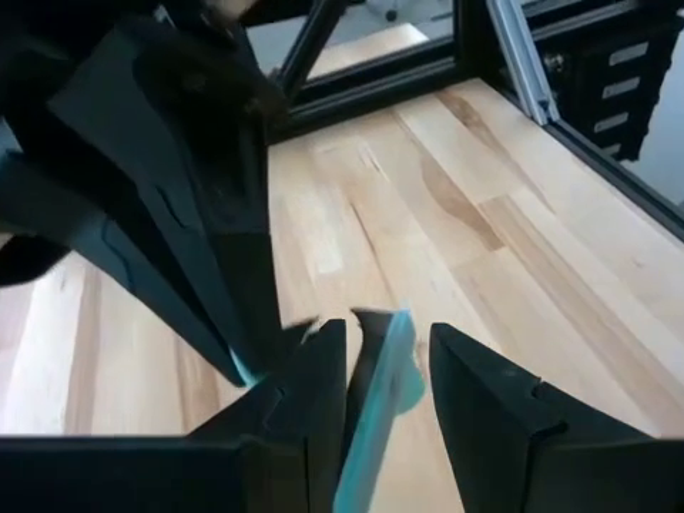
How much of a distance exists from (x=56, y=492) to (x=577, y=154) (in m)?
0.412

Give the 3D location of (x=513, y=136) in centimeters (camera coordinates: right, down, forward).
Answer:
(15.2, -10.6, 40.6)

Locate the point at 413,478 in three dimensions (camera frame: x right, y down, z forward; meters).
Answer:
(0.037, 0.114, 0.235)

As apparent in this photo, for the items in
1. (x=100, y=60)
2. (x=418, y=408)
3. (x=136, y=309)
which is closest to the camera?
(x=100, y=60)

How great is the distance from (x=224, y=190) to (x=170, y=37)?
3.7 cm

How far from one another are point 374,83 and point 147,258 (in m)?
0.413

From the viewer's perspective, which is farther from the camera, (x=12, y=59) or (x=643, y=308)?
(x=643, y=308)

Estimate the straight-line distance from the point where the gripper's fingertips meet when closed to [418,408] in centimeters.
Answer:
16.7

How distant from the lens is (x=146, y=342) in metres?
0.331

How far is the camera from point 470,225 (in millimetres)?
346

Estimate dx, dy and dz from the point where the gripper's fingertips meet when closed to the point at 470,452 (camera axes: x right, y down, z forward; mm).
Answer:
(11, 13, -31)

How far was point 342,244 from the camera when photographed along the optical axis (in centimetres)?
35.8

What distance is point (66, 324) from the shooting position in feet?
1.174

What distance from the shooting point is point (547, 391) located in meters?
0.070

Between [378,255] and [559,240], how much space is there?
0.128 m

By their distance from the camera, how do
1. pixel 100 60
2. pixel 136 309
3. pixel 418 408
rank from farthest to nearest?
pixel 136 309 > pixel 418 408 > pixel 100 60

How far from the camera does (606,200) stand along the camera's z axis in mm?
336

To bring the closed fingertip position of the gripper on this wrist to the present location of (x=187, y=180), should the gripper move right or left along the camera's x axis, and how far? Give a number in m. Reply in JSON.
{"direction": "left", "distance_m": 0.048}

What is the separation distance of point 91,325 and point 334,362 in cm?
33.0

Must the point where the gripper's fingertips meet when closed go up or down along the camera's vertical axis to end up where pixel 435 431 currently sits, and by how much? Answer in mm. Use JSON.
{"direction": "down", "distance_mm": 75}

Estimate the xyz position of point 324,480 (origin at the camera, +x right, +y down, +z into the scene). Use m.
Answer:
(-0.003, 0.036, 0.074)

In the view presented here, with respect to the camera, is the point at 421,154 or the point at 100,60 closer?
the point at 100,60

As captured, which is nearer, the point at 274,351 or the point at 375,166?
the point at 274,351

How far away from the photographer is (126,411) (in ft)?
0.970

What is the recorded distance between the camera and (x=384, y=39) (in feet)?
1.854

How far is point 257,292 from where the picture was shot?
4.85 inches

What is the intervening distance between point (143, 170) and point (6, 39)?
0.040 m
